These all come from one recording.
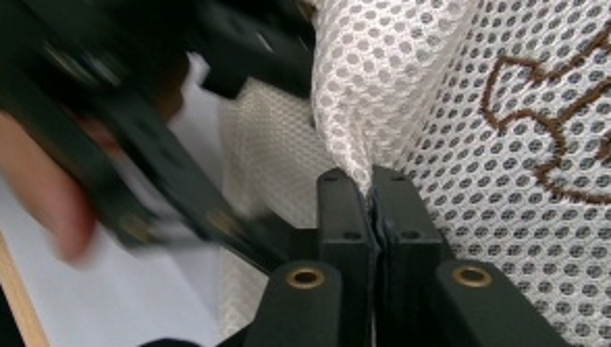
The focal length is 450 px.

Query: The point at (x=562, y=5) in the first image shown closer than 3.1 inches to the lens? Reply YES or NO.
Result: NO
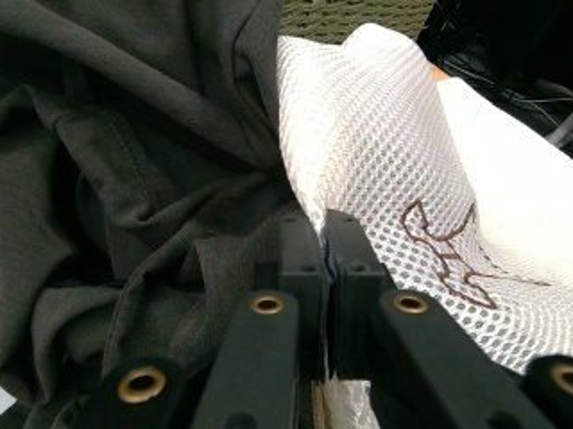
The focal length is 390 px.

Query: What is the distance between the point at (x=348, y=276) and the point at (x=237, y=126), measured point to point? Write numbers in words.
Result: Four inches
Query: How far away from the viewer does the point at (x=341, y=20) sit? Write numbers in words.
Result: Thirteen inches
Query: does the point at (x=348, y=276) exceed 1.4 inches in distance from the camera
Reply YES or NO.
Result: YES
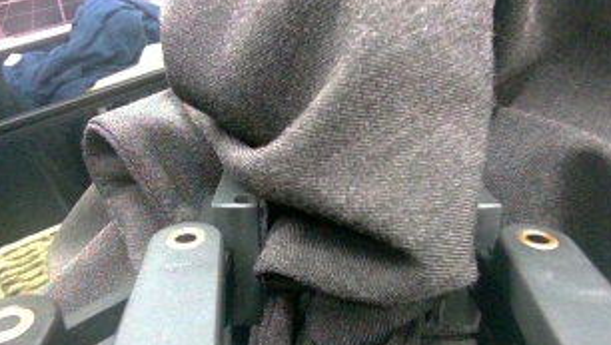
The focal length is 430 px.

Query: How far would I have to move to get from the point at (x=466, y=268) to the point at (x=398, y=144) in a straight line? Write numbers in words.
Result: One inch
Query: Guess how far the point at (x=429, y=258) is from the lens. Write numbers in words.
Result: Three inches
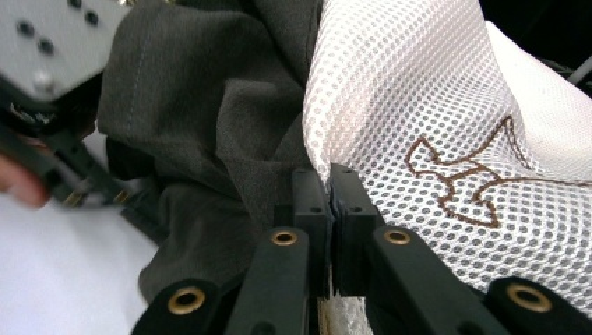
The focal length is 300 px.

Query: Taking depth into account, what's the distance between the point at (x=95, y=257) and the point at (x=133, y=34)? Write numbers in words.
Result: Six inches
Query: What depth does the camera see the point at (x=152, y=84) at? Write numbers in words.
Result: Five inches
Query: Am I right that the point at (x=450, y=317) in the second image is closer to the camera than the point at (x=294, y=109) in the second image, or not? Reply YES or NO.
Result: YES
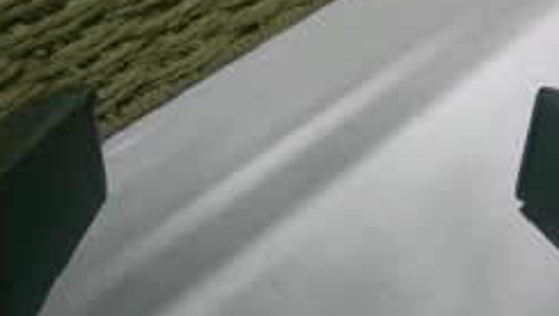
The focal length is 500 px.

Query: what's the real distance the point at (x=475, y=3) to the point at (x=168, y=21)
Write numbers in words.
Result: Five inches
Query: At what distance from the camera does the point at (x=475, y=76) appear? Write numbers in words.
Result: Seven inches
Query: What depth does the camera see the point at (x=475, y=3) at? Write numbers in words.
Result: Eight inches
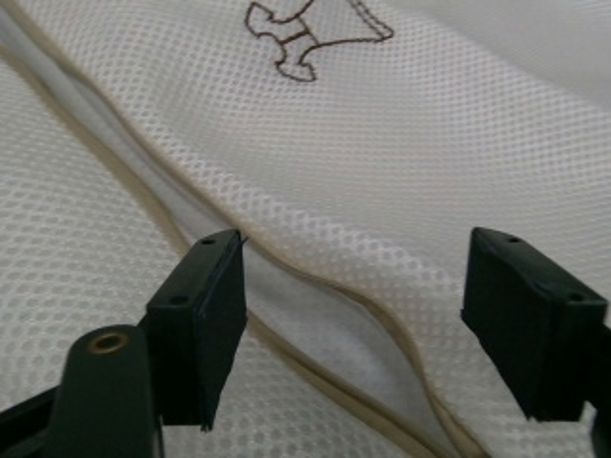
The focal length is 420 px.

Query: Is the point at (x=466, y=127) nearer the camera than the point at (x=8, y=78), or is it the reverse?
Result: The point at (x=8, y=78)
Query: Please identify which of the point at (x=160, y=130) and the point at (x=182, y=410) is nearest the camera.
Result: The point at (x=182, y=410)
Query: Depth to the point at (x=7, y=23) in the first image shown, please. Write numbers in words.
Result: Four inches
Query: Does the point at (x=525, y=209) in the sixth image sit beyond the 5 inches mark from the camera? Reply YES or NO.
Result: YES
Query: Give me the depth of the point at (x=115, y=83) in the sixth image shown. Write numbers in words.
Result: Eight inches
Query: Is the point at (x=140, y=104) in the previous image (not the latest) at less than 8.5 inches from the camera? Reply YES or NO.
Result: YES
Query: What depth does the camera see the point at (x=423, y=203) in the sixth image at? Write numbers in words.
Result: Eight inches
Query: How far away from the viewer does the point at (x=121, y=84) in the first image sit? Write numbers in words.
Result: Five inches
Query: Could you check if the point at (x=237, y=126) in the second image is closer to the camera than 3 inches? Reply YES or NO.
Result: NO
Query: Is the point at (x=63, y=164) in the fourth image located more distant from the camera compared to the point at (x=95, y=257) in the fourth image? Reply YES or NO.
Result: NO
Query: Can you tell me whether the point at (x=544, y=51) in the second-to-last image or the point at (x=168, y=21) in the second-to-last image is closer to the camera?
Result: The point at (x=168, y=21) in the second-to-last image
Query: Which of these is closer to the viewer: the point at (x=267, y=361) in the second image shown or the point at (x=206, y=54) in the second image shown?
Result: The point at (x=267, y=361) in the second image shown
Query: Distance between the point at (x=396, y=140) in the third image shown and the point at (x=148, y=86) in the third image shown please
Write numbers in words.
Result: Forty-four inches
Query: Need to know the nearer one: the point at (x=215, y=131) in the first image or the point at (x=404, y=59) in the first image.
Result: The point at (x=404, y=59) in the first image
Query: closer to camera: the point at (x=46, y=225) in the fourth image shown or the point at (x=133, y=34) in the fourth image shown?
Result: The point at (x=133, y=34) in the fourth image shown
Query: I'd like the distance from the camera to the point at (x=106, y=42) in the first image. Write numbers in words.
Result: Four inches
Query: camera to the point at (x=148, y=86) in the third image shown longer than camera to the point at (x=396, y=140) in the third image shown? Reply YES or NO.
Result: YES
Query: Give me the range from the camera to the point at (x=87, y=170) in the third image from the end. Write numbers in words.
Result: Six inches
